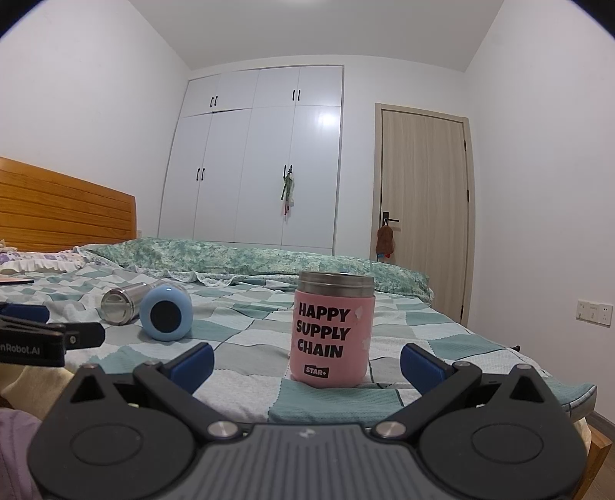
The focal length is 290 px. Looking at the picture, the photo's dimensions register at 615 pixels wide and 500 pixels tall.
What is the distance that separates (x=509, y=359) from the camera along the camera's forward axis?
0.904ft

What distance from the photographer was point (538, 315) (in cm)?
122.3

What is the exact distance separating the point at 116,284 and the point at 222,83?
253.5 centimetres

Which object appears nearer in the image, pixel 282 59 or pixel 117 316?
pixel 117 316

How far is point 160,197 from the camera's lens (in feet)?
8.046

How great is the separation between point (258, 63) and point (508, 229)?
2.758 metres

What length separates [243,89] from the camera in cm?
232.5

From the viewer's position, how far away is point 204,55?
2160mm

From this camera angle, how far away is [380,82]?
2.160 meters

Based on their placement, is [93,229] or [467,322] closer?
[93,229]

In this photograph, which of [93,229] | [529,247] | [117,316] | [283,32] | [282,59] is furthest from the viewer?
[282,59]

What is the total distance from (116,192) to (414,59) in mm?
2960

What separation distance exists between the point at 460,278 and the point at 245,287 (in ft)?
6.097

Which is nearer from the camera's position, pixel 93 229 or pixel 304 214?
pixel 93 229

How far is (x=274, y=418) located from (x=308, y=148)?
7.900 feet

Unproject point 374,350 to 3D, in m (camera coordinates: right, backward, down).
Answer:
(0.089, -0.373, 0.097)

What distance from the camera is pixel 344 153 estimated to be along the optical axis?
2233 millimetres

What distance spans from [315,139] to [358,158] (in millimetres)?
407

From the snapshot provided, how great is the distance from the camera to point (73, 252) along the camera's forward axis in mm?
1096

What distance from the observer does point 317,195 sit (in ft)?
7.463

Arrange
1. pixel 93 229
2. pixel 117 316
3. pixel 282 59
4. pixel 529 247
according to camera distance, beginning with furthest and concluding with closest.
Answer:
pixel 282 59, pixel 93 229, pixel 529 247, pixel 117 316

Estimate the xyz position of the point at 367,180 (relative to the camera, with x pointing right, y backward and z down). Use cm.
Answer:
(47.9, -221.9, -79.8)

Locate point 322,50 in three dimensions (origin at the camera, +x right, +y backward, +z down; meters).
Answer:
(0.130, -2.155, -2.247)
